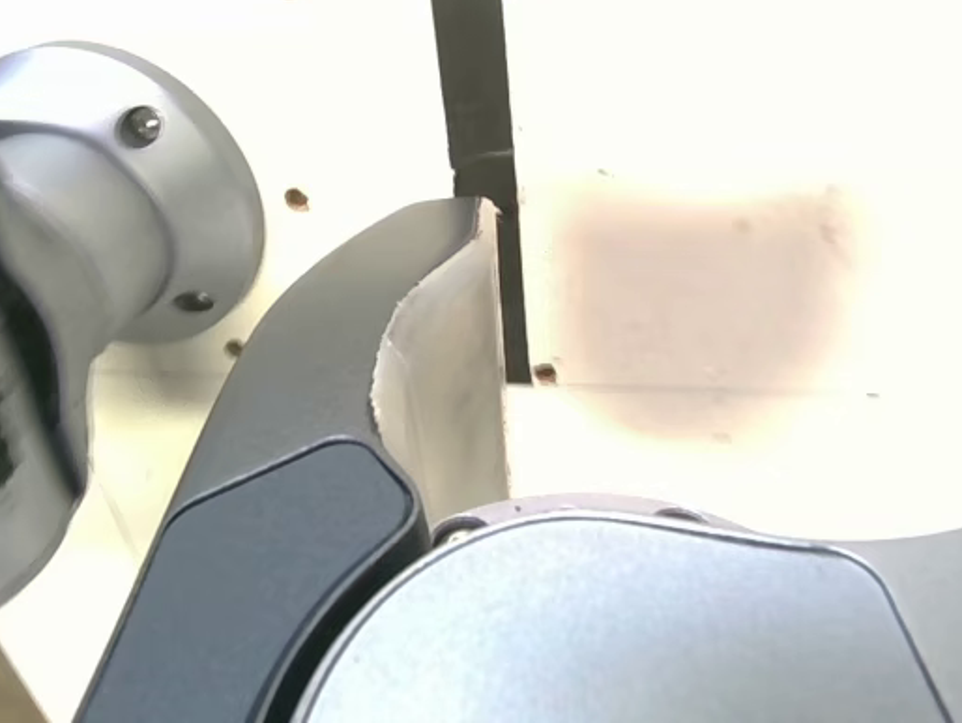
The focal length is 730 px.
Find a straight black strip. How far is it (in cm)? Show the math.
Pixel: (480, 122)
Endpoints: (451, 158), (514, 153)
Apparent size = √((514 − 451)² + (158 − 153)²) = 63 px
Real size ≈ 1.9 cm
Distance = focal length × real size / apparent size = 730 × 1.9 / 63 = 22.0 cm
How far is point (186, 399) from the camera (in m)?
0.288
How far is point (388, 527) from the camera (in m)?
0.065
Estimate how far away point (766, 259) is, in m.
0.226
